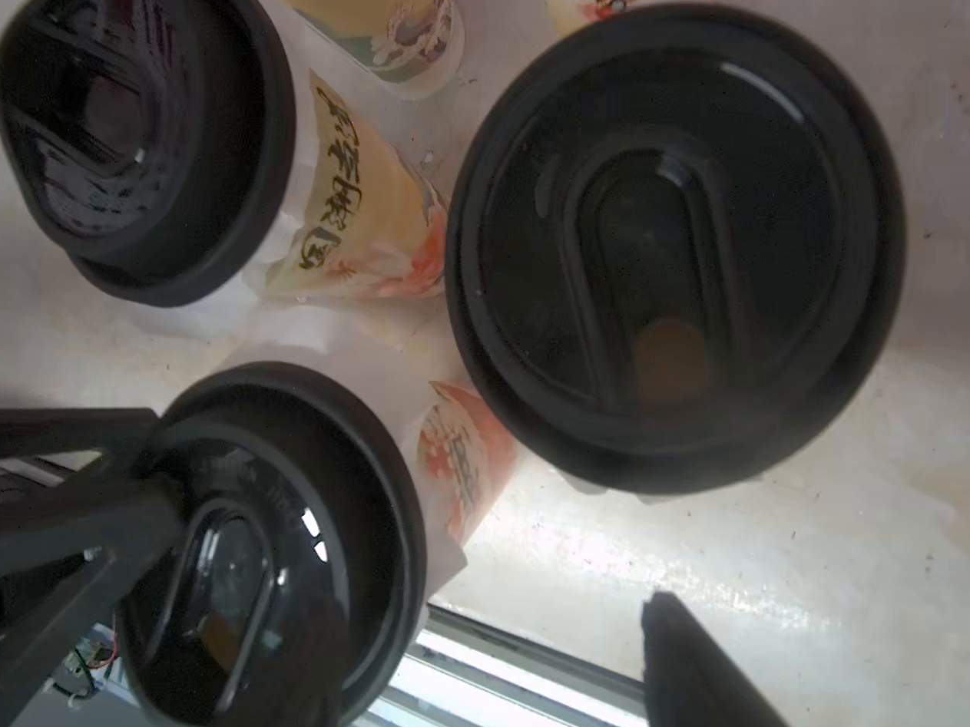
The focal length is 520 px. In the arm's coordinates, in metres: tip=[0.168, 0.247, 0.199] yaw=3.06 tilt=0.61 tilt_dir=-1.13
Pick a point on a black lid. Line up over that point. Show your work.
Black lid: at (675, 223)
Where the gripper would land: (608, 472)
Offset right in the image ~ 0.033 m
Offset up in the image ~ 0.072 m
Image right, in the arm's axes = (cos(yaw), sin(yaw)) = (cos(3.06), sin(3.06)) = (-0.997, 0.082)
Image up, in the arm's axes = (-sin(yaw), cos(yaw)) = (-0.082, -0.997)
Move = offset right * image right + offset up * image up = 0.033 * (-0.997, 0.082) + 0.072 * (-0.082, -0.997) = (-0.039, -0.069) m
Goal = tip + move = (0.168, 0.247) + (-0.039, -0.069) = (0.129, 0.178) m
Distance to move = sqrt((-0.039)**2 + (-0.069)**2) = 0.079 m
Lined up before the move (within 0.02 m)? 0.079 >= 0.02, so no
